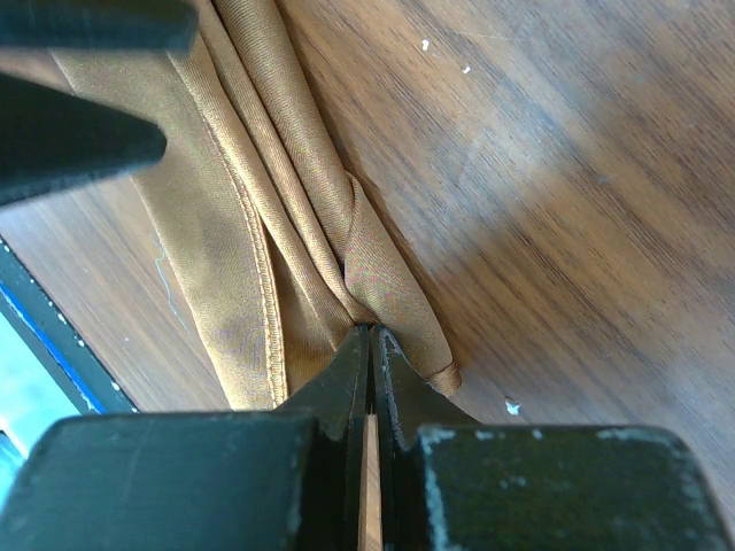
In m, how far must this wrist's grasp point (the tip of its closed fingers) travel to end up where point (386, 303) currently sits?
0.018

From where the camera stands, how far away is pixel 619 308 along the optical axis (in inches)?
4.27

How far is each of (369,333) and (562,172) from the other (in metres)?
0.069

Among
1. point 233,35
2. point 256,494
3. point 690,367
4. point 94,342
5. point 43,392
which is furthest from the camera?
point 43,392

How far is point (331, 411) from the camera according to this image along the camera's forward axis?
0.262 ft

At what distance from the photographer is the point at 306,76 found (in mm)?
129

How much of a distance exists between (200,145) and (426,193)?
80 millimetres

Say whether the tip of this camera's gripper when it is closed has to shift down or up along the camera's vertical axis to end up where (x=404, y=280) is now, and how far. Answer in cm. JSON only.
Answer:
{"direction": "up", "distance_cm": 1.8}

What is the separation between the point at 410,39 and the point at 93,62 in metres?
0.113

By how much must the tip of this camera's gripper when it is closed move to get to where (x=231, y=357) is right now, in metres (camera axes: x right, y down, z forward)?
(-0.051, 0.009, 0.014)

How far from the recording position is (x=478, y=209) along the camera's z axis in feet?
0.386

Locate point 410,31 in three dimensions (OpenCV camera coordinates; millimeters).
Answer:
(8, -60, 107)

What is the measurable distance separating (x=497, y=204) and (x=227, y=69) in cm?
8.7

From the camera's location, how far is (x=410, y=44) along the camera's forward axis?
10.8cm

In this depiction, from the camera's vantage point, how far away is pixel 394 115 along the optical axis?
11.9 centimetres

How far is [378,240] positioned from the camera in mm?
133

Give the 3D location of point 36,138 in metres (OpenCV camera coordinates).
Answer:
(-0.084, -0.035, 0.110)

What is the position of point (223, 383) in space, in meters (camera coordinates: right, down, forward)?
(-0.058, 0.039, 0.171)

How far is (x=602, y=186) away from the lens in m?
0.099

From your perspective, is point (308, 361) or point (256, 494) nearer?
point (256, 494)

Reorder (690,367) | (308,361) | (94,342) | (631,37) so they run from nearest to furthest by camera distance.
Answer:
(631,37) < (690,367) < (308,361) < (94,342)

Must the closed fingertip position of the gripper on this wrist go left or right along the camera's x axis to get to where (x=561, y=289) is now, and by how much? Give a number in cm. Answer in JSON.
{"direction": "right", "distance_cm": 4.8}

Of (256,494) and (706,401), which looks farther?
(706,401)

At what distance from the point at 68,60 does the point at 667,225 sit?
0.192 metres

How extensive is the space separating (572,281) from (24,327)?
1.504 feet

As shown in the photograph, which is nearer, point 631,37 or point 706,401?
point 631,37

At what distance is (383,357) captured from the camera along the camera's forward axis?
0.372 feet
